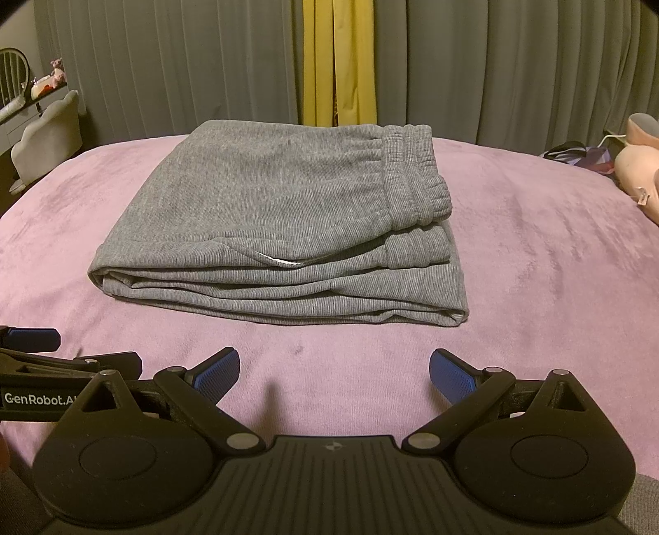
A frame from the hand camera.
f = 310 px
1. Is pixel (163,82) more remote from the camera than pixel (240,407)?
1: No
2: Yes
2
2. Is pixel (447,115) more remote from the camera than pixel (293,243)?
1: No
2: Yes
2
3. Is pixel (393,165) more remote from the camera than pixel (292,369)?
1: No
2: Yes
2
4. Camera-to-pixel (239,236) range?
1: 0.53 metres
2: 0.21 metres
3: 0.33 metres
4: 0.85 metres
2
